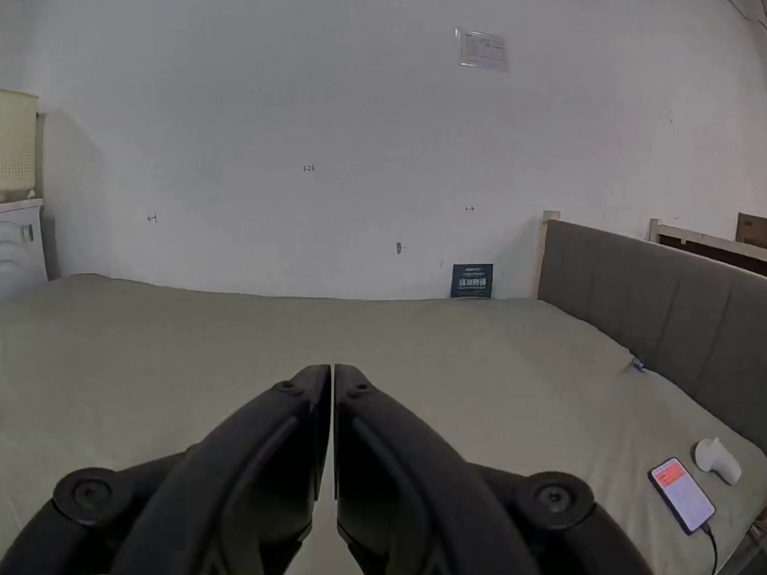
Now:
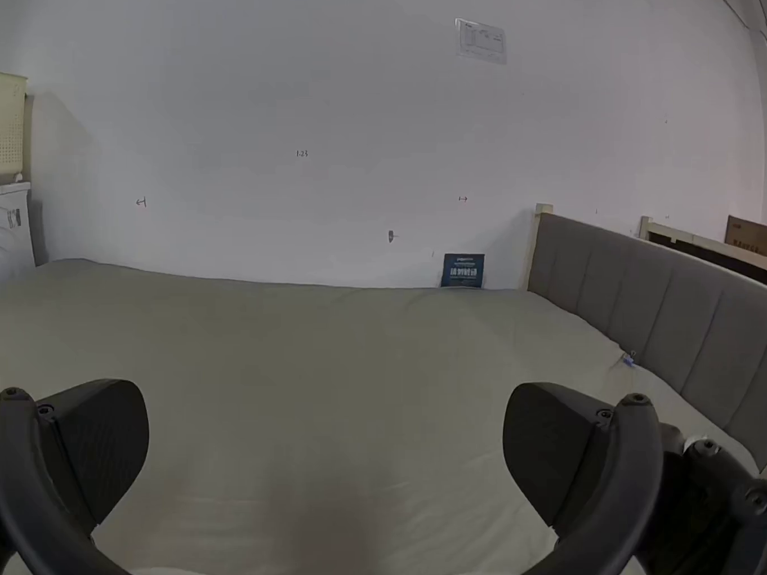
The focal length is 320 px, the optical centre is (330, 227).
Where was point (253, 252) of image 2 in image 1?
[262, 266]
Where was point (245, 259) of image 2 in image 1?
[255, 273]
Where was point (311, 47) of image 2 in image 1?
[314, 63]
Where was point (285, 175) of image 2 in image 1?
[293, 189]
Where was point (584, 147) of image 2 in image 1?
[590, 152]
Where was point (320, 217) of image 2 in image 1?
[328, 231]
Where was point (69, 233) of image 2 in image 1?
[81, 248]
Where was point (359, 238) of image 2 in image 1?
[367, 250]
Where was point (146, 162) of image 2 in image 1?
[155, 178]
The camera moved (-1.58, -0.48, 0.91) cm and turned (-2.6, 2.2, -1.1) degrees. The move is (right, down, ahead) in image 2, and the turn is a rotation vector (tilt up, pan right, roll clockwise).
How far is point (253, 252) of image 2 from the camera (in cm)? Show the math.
In image 1: (262, 266)
Lens distortion: small
With the camera's turn undone = (262, 266) rotated by (2.6, -2.2, 1.1) degrees = (249, 250)
Disparity in x = 249 − 253 = -4 px, too small to triangulate
Estimated depth ≈ 116.3 cm
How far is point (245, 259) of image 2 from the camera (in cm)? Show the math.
In image 1: (255, 273)
Lens distortion: small
With the camera's turn undone = (255, 273) rotated by (2.6, -2.2, 1.1) degrees = (242, 257)
Disparity in x = 242 − 245 = -3 px, too small to triangulate
Estimated depth ≈ 116.8 cm
